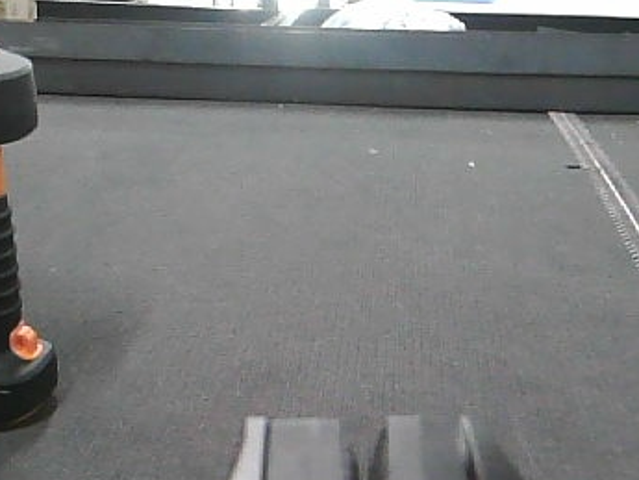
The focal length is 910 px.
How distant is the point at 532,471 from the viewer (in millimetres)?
385

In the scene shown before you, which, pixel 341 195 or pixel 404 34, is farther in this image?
pixel 404 34

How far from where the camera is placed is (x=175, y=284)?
565 millimetres

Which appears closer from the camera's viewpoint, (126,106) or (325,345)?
(325,345)

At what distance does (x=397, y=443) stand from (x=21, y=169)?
724 mm

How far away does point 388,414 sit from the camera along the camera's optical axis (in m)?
0.43

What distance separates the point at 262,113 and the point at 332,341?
50.7 centimetres

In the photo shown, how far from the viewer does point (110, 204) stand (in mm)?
700

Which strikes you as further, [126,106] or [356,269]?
[126,106]

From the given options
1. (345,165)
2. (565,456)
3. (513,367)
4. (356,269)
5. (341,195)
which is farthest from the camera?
(345,165)

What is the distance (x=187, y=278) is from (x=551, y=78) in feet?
1.78

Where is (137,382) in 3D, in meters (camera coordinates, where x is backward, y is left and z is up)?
(-0.454, 0.089, -0.070)

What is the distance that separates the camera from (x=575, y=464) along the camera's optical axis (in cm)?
38.7

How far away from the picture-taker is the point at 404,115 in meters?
0.95

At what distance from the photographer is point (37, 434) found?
41.3cm

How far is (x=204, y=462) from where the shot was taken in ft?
1.28

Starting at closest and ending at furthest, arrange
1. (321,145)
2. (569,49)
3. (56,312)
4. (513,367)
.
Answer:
(513,367) < (56,312) < (321,145) < (569,49)

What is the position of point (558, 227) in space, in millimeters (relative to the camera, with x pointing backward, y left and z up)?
(-652, -171, 9)

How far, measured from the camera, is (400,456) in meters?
0.10

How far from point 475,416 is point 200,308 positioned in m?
0.18

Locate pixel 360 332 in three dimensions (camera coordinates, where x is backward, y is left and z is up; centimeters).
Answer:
(-50.4, -2.2, -5.1)

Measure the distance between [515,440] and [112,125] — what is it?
0.62m

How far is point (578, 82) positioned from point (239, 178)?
1.340 ft
